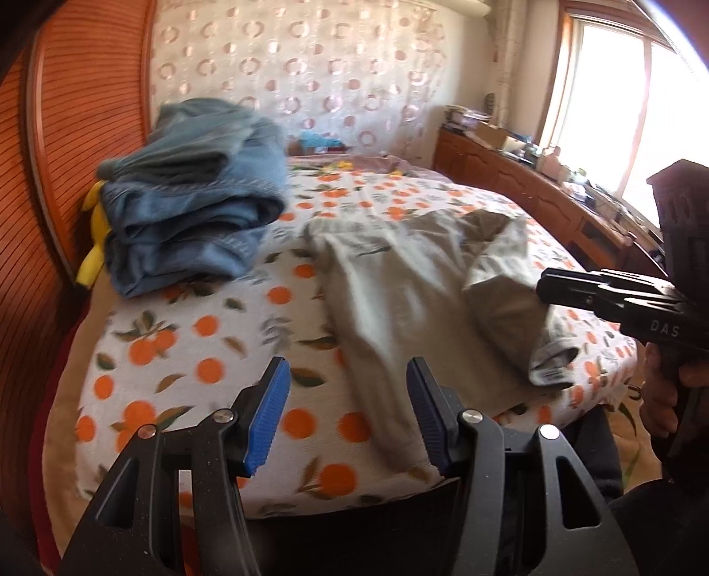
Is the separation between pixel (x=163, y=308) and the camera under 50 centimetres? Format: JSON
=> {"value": true}
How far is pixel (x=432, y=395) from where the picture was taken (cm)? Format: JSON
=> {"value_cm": 8.8}
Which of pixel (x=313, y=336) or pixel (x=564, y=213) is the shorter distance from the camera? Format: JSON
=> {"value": "pixel (x=313, y=336)"}
